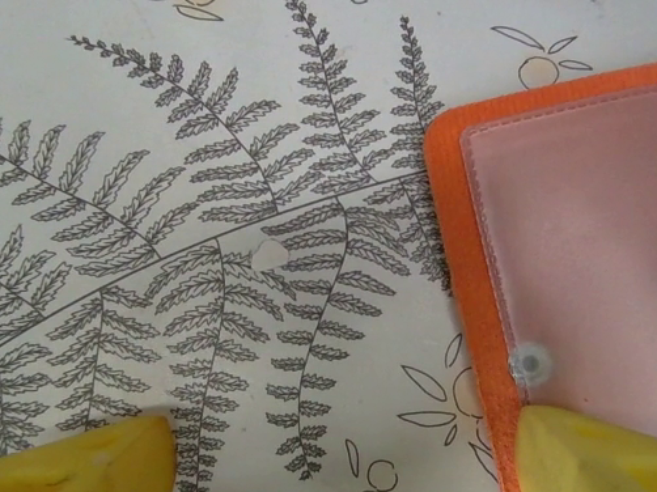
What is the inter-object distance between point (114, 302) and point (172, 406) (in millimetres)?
23

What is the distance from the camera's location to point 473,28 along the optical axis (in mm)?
108

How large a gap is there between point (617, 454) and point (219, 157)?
0.279 ft

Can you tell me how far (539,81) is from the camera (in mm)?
107

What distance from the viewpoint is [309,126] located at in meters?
0.104

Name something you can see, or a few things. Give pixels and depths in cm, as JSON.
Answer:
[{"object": "cropped card holder", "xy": [605, 236], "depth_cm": 10.1}]

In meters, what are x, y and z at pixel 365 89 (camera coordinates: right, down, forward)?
(0.008, -0.032, 0.106)

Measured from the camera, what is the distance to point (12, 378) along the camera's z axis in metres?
0.097

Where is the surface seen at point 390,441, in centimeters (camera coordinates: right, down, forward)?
(1.2, 3.7, 9.7)

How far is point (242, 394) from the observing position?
0.097m

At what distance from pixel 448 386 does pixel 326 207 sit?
0.042 metres

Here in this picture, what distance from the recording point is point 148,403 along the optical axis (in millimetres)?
97

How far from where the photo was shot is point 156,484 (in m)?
0.087

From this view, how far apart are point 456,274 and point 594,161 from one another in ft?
0.119

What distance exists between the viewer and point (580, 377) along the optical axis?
0.322ft
